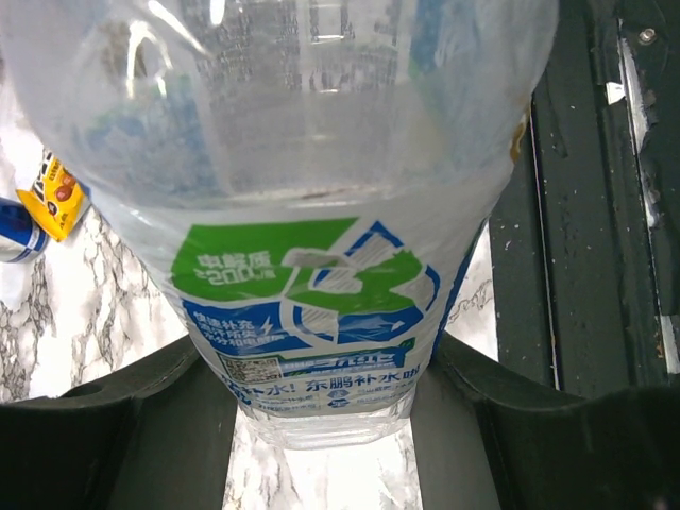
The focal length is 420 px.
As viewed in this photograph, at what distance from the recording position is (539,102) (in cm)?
30.0

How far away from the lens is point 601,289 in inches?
10.75

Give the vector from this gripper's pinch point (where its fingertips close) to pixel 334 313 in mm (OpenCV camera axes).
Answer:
(5, -11, -88)

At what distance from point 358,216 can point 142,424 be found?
0.174 ft

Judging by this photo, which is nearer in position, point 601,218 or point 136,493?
point 136,493

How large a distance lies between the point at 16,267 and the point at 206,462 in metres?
0.38

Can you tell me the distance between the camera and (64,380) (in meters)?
0.34

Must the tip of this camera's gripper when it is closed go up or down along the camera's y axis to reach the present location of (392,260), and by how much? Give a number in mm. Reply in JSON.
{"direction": "up", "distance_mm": 19}

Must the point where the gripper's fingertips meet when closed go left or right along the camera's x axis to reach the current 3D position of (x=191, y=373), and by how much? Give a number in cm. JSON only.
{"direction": "left", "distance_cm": 2.7}

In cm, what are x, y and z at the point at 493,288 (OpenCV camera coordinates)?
(10.5, 2.0, 28.8)

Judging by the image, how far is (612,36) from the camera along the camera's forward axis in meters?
0.29

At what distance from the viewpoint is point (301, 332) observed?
6.5cm

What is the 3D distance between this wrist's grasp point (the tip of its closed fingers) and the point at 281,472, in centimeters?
20.4

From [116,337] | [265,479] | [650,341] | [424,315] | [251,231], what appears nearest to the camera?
[251,231]

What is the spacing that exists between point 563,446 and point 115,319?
0.36 metres

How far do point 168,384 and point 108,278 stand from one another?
12.38 inches

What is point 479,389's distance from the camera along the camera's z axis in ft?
0.25

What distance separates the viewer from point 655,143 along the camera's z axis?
0.904 ft

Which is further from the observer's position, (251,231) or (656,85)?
(656,85)

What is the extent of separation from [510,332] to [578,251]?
0.234 feet

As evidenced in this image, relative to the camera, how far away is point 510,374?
0.09 m

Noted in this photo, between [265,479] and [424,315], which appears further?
[265,479]

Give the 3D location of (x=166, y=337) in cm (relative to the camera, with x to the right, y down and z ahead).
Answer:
(-14.1, 6.2, 33.0)

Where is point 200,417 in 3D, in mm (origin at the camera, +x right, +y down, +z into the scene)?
(-33, 37, 97)

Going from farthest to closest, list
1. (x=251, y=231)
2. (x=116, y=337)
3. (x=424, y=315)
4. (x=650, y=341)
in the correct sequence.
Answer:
(x=116, y=337) → (x=650, y=341) → (x=424, y=315) → (x=251, y=231)

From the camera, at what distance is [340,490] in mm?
288

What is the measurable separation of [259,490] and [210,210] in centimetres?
31.0
